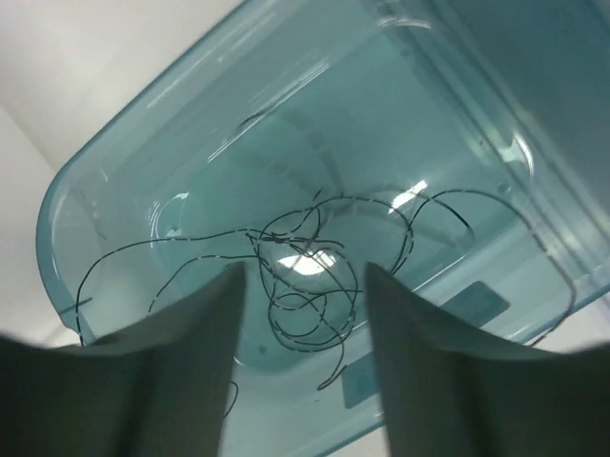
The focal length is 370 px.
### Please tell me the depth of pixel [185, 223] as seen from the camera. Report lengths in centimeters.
32.8 cm

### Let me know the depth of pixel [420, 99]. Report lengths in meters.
0.303 m

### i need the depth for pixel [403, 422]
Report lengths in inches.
3.6 in

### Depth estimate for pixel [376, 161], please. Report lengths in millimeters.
307 mm

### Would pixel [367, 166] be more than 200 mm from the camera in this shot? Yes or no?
yes

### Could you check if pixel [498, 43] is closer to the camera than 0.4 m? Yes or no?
yes

